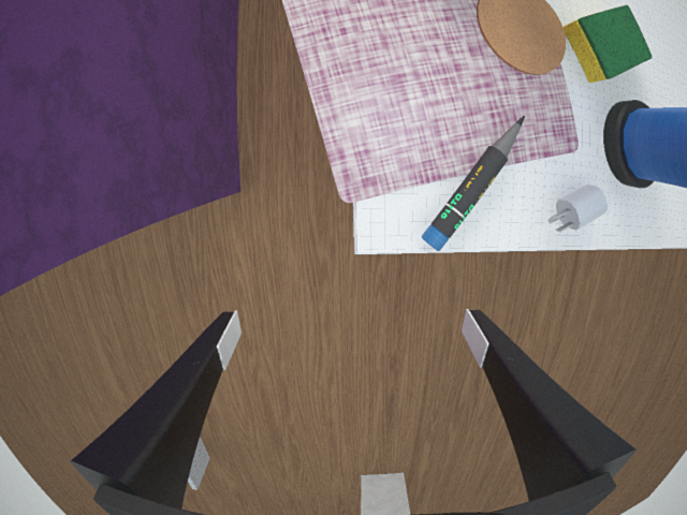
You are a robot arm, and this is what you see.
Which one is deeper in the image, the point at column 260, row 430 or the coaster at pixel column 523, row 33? point at column 260, row 430
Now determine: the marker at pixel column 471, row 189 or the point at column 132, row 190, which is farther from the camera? point at column 132, row 190
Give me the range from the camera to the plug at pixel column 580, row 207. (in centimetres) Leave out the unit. 21.0
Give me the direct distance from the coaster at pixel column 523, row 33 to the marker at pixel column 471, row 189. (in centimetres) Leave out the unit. 15.2
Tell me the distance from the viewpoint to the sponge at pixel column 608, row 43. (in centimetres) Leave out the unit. 16.5
